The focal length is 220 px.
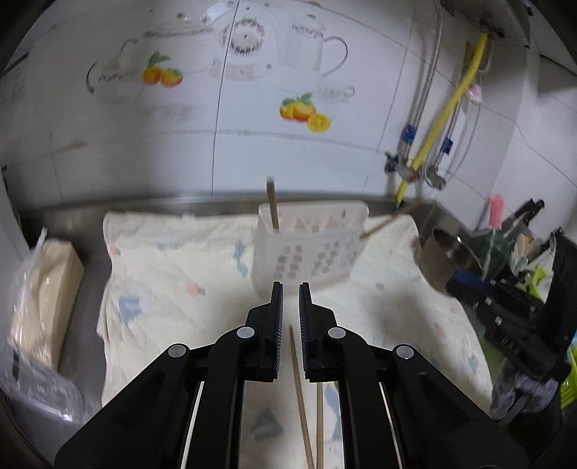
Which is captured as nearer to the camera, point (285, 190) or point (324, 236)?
point (324, 236)

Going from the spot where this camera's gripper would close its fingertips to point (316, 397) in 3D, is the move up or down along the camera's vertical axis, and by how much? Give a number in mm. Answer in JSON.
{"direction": "down", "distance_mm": 186}

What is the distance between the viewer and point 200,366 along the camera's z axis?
0.066 m

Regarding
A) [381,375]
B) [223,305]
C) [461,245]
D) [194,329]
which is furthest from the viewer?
[461,245]

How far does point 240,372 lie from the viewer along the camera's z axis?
0.202 feet

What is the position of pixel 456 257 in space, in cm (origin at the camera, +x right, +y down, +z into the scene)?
(47.3, 7.1, 50.6)

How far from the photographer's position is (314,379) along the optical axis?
2.66 inches

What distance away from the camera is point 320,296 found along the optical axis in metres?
0.383

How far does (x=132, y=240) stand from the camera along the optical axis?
0.321 m

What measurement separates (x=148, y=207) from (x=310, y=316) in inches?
13.71

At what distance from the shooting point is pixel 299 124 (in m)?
0.352

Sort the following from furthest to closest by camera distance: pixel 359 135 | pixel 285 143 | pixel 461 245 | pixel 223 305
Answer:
pixel 461 245 > pixel 359 135 > pixel 285 143 > pixel 223 305

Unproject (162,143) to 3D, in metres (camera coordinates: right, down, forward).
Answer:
(-0.206, -0.144, 0.292)

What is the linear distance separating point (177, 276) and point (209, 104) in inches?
11.24

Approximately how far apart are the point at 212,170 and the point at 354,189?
12.15 inches

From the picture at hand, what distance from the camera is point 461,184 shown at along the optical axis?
515mm

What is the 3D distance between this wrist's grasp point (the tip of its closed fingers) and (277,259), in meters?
0.175

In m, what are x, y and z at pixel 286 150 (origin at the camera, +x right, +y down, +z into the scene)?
(-0.008, -0.146, 0.379)

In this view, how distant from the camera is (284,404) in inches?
8.83

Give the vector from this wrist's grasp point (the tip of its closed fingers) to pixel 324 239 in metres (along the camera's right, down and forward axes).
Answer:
(0.046, -0.026, 0.175)

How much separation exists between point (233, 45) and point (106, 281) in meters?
0.452

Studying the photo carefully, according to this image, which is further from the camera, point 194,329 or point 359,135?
point 359,135

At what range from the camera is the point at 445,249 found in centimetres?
52.3

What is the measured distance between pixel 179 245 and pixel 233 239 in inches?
3.93

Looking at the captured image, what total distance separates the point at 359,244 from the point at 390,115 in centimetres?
28.2

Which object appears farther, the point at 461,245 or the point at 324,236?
the point at 461,245

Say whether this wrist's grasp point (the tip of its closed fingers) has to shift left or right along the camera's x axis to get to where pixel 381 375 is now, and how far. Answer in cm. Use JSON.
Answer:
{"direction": "right", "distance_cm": 3.2}
